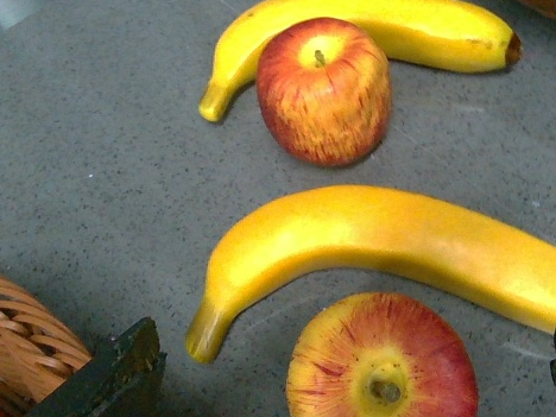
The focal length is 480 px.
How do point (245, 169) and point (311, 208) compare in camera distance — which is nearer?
point (311, 208)

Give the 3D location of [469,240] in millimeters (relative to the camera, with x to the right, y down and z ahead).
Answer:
(81, 14, 197)

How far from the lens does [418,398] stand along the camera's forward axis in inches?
5.83

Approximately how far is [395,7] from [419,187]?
110 mm

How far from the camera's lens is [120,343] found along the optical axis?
88 mm

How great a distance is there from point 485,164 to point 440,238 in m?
0.077

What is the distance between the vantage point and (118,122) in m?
0.329

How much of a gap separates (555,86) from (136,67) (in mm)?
282

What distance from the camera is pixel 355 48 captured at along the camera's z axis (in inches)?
8.97

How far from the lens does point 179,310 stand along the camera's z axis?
24.6cm

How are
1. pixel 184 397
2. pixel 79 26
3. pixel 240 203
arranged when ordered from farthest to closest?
pixel 79 26 → pixel 240 203 → pixel 184 397

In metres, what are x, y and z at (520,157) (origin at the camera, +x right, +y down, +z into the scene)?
(0.132, -0.028, 0.250)

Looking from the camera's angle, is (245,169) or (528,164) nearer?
(528,164)

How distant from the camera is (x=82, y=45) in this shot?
385 millimetres

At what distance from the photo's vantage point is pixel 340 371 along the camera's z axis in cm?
15.6

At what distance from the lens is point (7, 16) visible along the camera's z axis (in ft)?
1.378

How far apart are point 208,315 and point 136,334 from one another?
13.4 centimetres

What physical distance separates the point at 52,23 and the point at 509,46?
0.359 m

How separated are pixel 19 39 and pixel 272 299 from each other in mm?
330

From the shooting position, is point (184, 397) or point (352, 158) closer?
point (184, 397)

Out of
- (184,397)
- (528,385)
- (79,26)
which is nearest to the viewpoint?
(528,385)

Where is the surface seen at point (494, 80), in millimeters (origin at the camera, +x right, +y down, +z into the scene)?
(131, -77, 281)

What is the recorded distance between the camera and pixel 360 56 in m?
0.224
